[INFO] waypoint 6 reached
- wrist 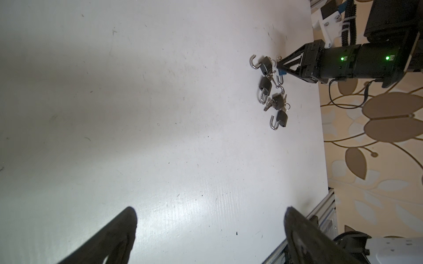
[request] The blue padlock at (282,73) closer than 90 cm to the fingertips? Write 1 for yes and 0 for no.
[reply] 1
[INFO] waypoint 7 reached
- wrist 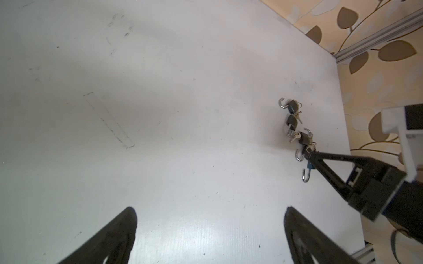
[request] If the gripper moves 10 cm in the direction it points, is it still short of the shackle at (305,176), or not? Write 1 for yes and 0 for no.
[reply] 1
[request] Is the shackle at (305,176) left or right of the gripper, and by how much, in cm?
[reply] Probably 26.7 cm to the right.
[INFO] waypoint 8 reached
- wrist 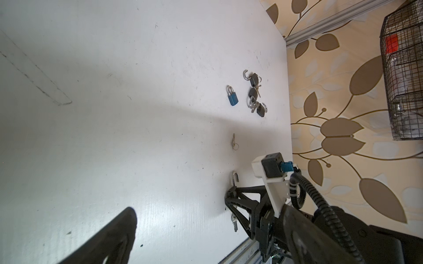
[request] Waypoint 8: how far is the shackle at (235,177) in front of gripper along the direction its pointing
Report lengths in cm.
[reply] Approximately 20.6 cm.
